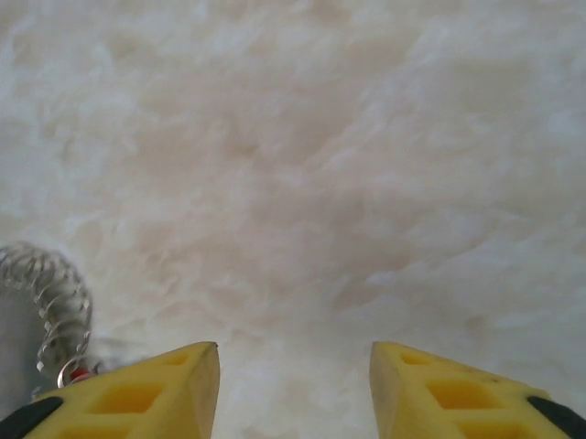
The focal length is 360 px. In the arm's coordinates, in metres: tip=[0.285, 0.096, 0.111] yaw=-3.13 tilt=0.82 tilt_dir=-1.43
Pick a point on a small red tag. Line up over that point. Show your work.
Small red tag: pixel (81, 372)
Going straight down, the gripper lands at: (320, 359)
Error right in the picture ≈ -0.135 m
Error up in the picture ≈ -0.006 m
Picture right, in the arm's axes = (cos(yaw), sin(yaw)) = (cos(-3.13), sin(-3.13)) = (-1.000, -0.012)
Picture up, in the arm's axes = (-sin(yaw), cos(yaw)) = (0.012, -1.000)
Move = error right × picture right + error up × picture up = -0.135 × (-1.000, -0.012) + (-0.006) × (0.012, -1.000) = (0.135, 0.008) m
New position = tip + move = (0.285, 0.096) + (0.135, 0.008) = (0.420, 0.104) m
Length of the move = √(0.135² + 0.008²) = 0.135 m
Lined up already (within 0.02 m)? 0.135 ≥ 0.02, so no
